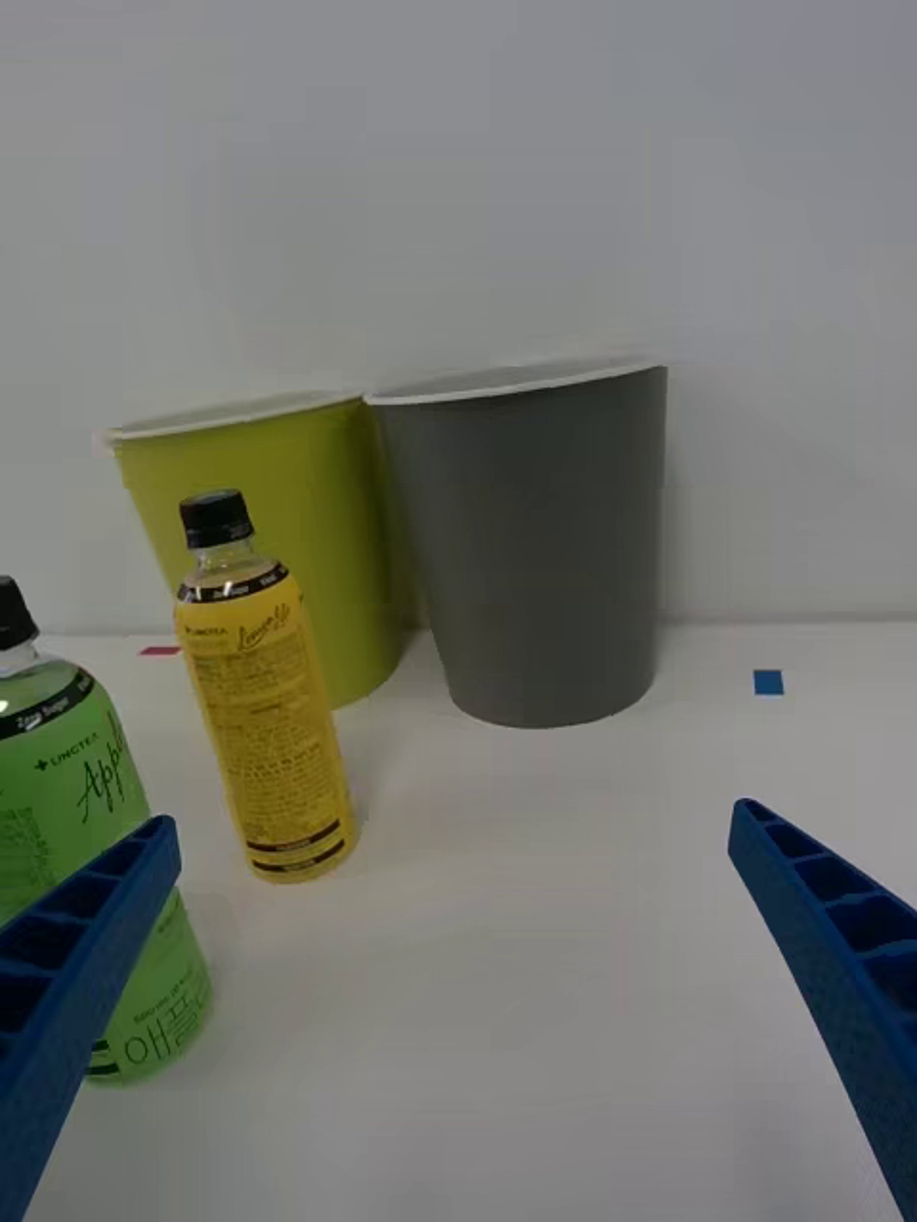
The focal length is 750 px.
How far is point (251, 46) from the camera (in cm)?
55.0
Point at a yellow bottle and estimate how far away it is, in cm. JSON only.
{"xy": [247, 638], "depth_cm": 34.9}
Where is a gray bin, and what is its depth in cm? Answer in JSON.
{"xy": [535, 527], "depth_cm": 44.8}
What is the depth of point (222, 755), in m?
0.377
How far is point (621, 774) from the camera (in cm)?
44.9
